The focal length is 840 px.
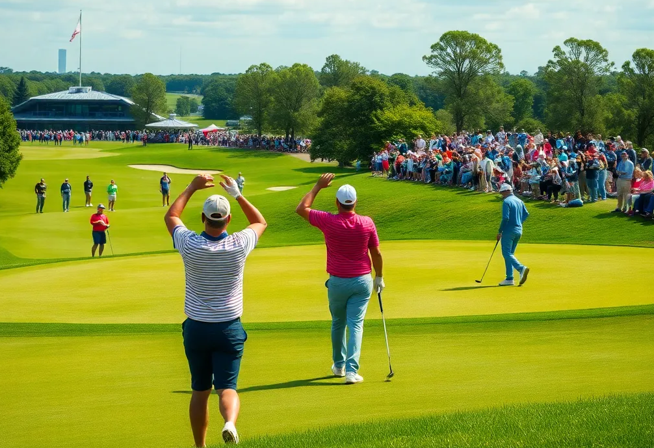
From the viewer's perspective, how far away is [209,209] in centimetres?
689

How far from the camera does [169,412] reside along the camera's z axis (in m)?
8.54

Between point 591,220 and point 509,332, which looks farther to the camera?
point 591,220

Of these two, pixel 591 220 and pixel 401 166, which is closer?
pixel 591 220

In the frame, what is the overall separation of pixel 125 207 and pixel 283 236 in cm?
2222

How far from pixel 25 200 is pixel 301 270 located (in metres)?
45.5

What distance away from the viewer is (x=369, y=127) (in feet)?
218

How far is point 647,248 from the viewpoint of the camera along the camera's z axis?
23.2 m

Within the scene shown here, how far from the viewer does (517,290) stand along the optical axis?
16.3 meters

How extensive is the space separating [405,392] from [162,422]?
256 cm

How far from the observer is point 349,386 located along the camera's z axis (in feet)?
30.8

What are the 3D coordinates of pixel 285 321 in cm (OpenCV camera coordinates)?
(-67, 159, 1362)

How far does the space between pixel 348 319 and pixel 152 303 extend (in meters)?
6.98

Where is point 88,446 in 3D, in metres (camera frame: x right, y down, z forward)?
(-2.11, 1.97, 7.40)

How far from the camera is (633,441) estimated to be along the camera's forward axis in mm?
6063

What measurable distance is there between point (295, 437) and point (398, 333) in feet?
18.6

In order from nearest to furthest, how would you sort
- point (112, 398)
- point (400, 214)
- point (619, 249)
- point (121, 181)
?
1. point (112, 398)
2. point (619, 249)
3. point (400, 214)
4. point (121, 181)

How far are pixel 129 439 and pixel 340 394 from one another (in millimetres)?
2427

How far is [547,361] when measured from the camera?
10.3 m

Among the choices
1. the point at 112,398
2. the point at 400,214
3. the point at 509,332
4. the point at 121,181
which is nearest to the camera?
the point at 112,398

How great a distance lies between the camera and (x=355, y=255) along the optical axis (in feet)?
32.8

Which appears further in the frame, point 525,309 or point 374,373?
point 525,309

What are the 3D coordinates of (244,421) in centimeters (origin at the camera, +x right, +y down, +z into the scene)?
(-80, 191, 807)
